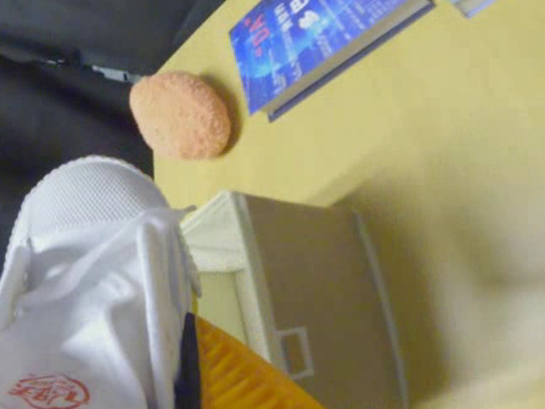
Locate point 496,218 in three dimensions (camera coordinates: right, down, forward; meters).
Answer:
(0.190, 0.017, 0.296)

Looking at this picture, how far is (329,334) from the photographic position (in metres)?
0.28

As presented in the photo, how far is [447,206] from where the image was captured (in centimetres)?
33.2

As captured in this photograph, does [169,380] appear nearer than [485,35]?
Yes

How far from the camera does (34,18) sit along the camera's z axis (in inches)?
24.76

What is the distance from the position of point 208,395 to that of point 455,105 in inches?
13.34

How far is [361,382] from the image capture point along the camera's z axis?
27.8 centimetres

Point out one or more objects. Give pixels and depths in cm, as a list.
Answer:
- box (318,290): 28.8 cm
- shoe (91,290): 12.5 cm

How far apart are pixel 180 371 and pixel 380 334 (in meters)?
0.26

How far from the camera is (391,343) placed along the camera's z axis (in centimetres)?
33.5

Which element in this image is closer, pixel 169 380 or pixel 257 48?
pixel 169 380

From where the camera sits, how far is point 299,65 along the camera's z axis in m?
0.43

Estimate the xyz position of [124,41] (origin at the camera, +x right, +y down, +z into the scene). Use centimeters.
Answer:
(-31.3, -41.6, 77.3)

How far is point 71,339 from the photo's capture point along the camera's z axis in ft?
0.35

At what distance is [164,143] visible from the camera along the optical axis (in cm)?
54.5

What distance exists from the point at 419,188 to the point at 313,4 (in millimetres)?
271

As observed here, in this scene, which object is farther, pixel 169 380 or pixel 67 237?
pixel 67 237

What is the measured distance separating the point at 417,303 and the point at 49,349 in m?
0.31
